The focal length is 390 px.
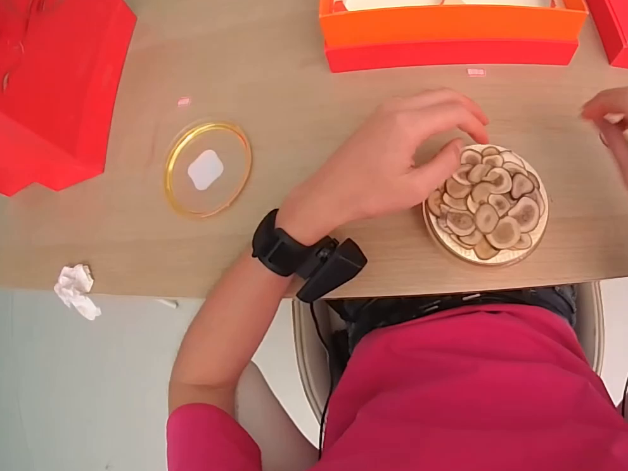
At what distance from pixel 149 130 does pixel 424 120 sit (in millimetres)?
390

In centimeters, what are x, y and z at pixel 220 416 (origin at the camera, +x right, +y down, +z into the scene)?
(-9.6, 16.7, 33.4)

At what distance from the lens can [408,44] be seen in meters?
0.378

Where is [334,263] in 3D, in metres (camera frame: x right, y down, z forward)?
(0.017, 0.024, 0.329)

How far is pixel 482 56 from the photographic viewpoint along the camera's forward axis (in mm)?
370

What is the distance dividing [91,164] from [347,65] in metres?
0.363

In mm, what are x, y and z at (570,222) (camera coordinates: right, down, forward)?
(262, -13, 338)

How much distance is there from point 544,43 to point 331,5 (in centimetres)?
25.0

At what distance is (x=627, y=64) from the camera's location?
32.5 centimetres

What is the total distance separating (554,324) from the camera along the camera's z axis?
0.387 m

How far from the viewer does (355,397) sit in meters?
0.388

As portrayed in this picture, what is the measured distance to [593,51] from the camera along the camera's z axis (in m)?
0.367

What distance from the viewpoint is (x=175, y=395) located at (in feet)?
1.178

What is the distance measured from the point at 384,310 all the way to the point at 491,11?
1.304 ft

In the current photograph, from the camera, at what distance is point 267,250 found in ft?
1.031

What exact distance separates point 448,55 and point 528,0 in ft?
0.447

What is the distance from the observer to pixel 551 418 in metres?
0.264
